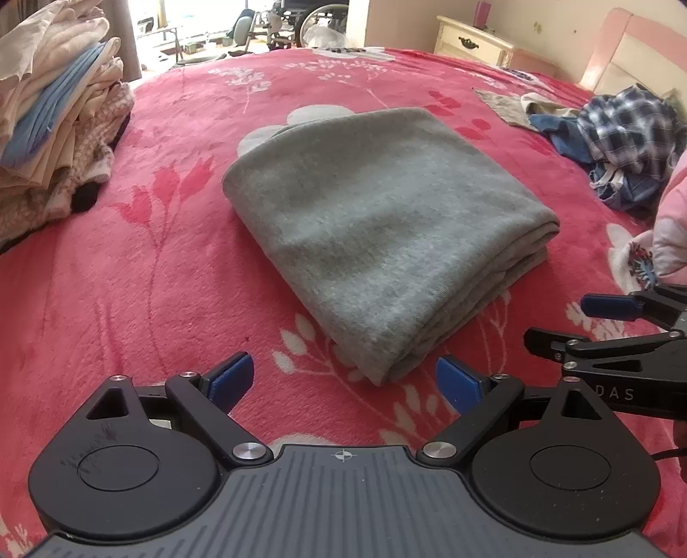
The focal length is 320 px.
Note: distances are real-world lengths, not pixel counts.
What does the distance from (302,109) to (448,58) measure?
0.582 meters

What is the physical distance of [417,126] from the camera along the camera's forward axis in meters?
0.306

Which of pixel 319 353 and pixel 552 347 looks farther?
pixel 319 353

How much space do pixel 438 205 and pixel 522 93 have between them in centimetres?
71.5

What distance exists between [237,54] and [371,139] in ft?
6.925

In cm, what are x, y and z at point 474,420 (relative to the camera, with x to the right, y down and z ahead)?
(3.2, 3.4, 7.1)

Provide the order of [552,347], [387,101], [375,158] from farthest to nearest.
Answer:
[387,101], [375,158], [552,347]

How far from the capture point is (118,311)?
212 mm

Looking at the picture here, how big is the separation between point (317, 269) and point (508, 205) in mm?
161

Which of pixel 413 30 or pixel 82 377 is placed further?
pixel 413 30

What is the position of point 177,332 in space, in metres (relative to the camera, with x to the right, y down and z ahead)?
(-0.122, 0.035, 0.210)

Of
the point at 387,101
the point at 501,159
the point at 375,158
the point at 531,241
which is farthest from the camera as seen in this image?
the point at 387,101

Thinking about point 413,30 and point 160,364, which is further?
point 413,30

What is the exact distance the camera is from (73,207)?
27.0 centimetres

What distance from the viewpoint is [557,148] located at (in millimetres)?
471

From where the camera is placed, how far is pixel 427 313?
17.5 cm

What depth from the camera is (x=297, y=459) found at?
0.191ft

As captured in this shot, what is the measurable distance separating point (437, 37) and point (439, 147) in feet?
5.185

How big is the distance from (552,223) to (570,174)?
287 millimetres

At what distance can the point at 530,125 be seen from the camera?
0.514 m

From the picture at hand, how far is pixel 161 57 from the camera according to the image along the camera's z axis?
74.47 inches

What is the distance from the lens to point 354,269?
21.1cm

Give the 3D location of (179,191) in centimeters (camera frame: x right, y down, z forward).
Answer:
(-17.5, -9.8, 30.2)
